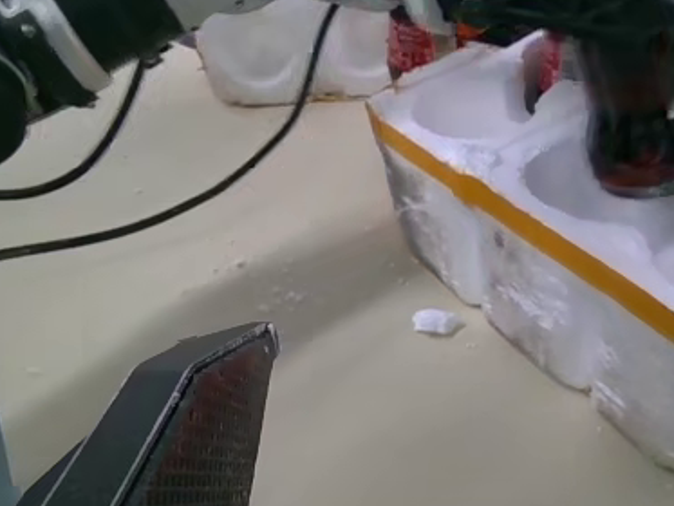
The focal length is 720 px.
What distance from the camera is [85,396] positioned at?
39.8 centimetres

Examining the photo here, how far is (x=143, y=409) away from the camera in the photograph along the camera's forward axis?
7.2cm

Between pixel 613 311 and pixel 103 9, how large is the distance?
23.6 cm

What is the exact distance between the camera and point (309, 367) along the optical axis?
0.383 m

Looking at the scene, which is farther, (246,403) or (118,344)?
(118,344)

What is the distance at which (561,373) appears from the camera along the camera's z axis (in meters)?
0.325

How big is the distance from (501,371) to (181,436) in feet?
1.009

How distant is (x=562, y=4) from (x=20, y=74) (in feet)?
0.694

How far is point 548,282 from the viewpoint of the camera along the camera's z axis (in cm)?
30.2

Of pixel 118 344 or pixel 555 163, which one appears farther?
pixel 118 344

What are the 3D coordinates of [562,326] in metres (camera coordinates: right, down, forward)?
(0.100, 0.032, 0.307)

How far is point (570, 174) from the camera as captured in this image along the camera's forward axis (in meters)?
0.334

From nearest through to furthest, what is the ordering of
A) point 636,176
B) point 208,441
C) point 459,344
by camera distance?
1. point 208,441
2. point 636,176
3. point 459,344

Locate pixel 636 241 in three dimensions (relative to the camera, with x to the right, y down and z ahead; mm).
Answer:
(120, -5, 275)

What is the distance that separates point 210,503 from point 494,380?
0.972 ft

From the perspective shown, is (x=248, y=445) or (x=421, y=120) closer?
(x=248, y=445)

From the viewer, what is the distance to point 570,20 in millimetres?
266

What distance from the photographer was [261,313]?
42.2 cm

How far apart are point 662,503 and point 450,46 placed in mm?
301

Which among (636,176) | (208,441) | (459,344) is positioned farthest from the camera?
(459,344)

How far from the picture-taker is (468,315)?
391mm

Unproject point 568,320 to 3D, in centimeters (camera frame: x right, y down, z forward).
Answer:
(10.1, 2.9, 30.1)

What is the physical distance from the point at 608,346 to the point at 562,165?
0.318 feet
